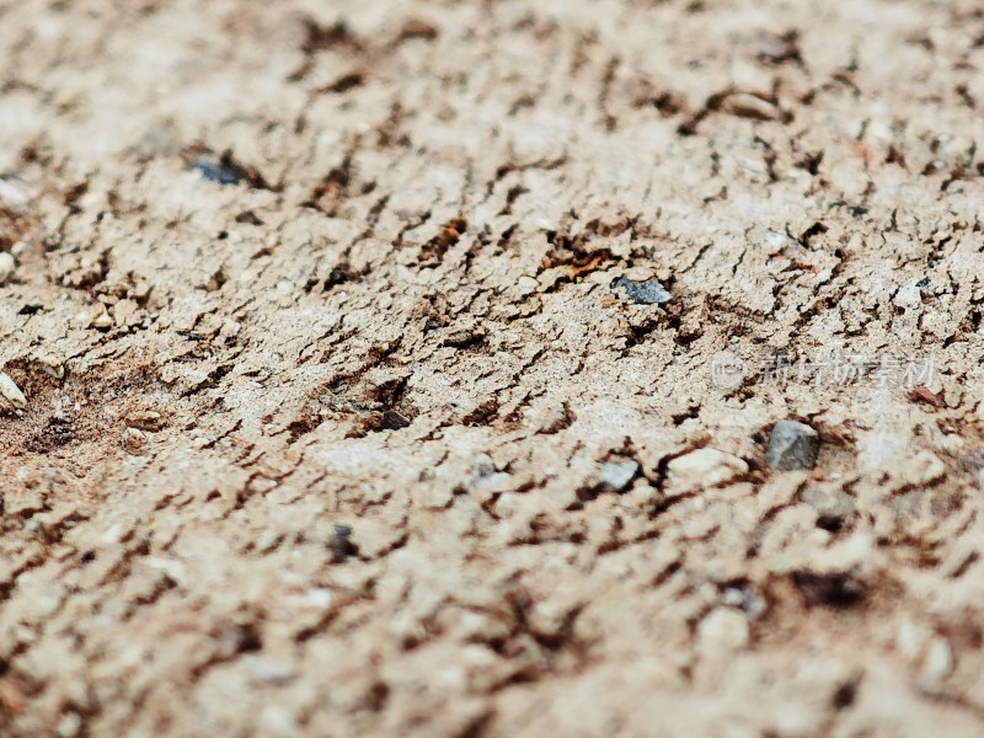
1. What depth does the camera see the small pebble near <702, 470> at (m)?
About 0.195 m
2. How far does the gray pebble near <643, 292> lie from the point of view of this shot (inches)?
About 8.7 in
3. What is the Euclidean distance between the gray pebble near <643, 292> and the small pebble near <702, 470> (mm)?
About 38 mm
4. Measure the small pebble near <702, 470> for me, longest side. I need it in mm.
About 12 mm
